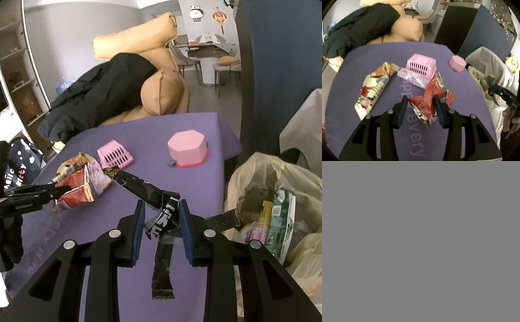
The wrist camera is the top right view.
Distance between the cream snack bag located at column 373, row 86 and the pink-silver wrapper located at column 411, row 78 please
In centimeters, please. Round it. 9 cm
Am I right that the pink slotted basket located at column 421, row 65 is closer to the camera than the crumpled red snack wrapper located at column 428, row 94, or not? No
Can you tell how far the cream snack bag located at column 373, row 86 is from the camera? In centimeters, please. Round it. 14 cm
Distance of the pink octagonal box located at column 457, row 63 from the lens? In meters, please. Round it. 0.24 m
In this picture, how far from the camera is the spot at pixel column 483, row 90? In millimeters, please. 221 mm
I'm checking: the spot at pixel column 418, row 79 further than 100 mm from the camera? Yes
